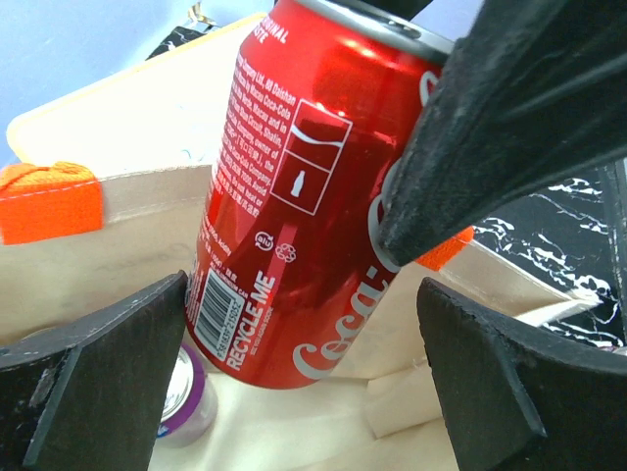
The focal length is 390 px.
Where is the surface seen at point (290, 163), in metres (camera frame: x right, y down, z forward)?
(-0.003, -0.016, 0.082)

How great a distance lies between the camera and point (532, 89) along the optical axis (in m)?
0.064

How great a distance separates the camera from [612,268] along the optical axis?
472 mm

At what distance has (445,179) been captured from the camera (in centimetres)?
7.0

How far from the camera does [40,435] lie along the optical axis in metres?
0.068

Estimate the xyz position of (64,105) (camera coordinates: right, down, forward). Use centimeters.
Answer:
(-20.7, -11.3, 32.5)

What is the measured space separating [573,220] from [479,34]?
0.556 metres

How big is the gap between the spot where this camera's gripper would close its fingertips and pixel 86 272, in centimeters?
13.7

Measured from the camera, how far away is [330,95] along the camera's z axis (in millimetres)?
75

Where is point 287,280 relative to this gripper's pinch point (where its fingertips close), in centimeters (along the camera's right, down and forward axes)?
(-0.3, -0.8, -5.1)

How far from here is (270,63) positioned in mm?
78

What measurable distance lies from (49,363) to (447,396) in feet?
0.344

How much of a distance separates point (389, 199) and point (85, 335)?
0.246 ft

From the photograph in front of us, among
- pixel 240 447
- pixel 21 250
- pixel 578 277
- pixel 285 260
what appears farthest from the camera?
pixel 578 277

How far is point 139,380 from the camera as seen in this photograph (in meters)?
0.107

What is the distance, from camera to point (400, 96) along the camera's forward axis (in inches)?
2.90

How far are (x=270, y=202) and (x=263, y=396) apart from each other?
30.3 centimetres

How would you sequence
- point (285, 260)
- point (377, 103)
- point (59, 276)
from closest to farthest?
point (377, 103)
point (285, 260)
point (59, 276)

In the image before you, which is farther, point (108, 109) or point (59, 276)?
point (108, 109)

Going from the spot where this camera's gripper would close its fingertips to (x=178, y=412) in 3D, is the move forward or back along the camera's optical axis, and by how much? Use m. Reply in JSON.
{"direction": "forward", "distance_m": 0.091}

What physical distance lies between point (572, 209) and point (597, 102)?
545mm

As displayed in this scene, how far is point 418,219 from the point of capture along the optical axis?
76mm

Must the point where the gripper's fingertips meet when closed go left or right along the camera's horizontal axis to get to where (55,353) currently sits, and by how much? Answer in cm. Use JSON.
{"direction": "left", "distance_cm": 4.7}

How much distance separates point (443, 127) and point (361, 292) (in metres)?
0.050

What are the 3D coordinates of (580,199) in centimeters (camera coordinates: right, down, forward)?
(38.2, -5.3, 52.8)

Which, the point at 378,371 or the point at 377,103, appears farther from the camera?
the point at 378,371
